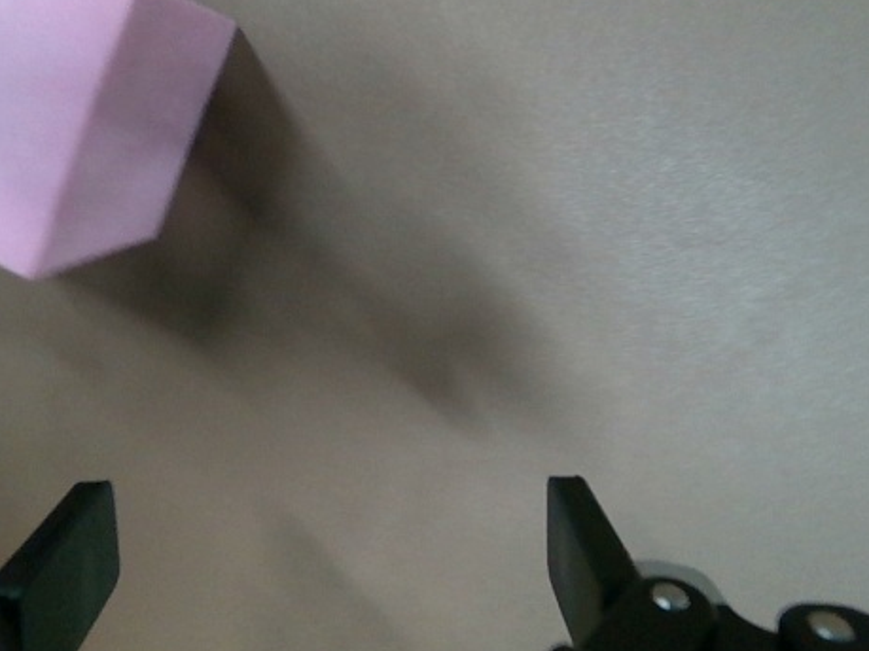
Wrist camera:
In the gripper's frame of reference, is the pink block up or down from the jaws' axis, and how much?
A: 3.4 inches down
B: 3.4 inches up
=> B
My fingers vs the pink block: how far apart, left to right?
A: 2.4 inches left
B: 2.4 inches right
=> A
